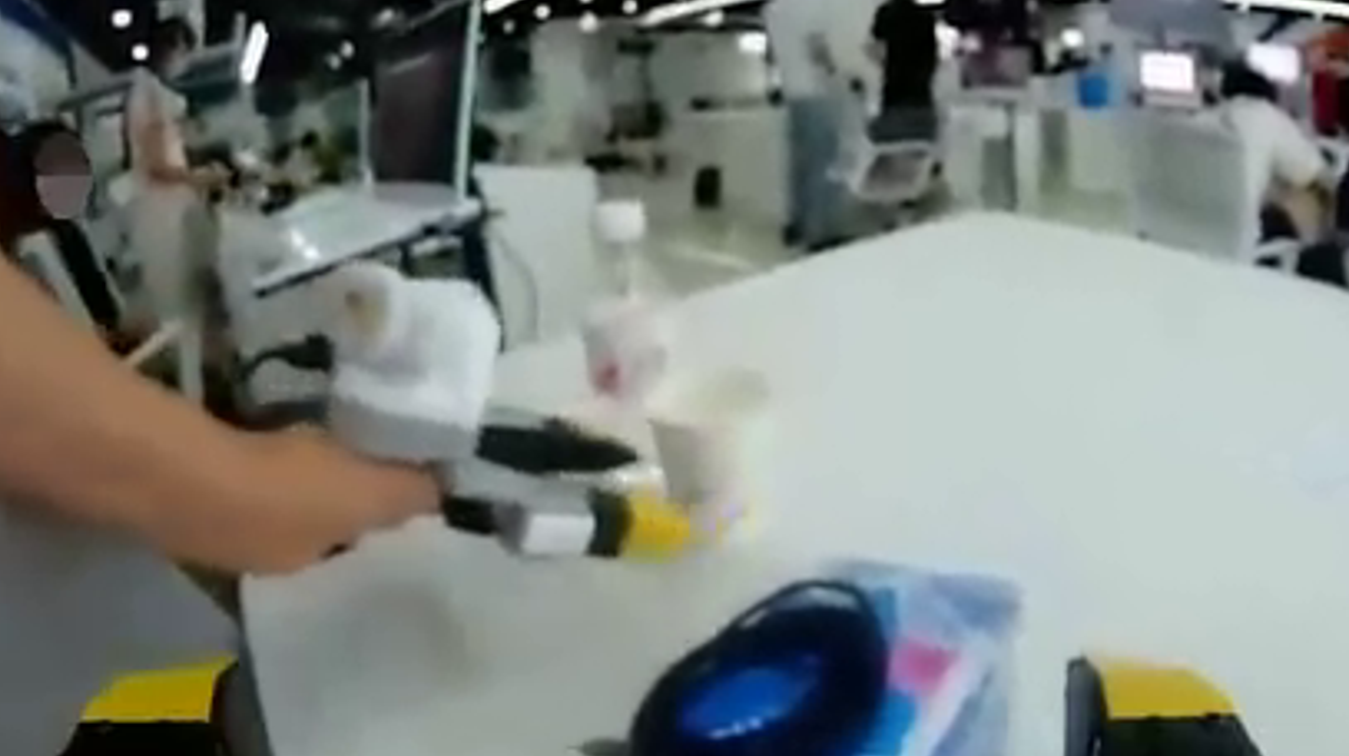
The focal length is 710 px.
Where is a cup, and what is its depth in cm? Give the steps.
Location: (707, 419)
Opposite edges: (657, 450), (763, 450)
Size in the image = 763 − 657 = 106 px
Physical size ≈ 5.6 cm
Distance from the camera = focal length × physical size / size in the image = 710 × 5.6 / 106 = 37.5 cm
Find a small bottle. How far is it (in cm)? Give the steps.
Location: (624, 326)
Opposite edges: (626, 200), (626, 402)
Size in the image = 402 − 200 = 202 px
Physical size ≈ 12.0 cm
Distance from the camera = focal length × physical size / size in the image = 710 × 12.0 / 202 = 42.2 cm
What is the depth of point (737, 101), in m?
4.984
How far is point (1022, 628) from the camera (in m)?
0.284
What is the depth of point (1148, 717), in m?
0.072
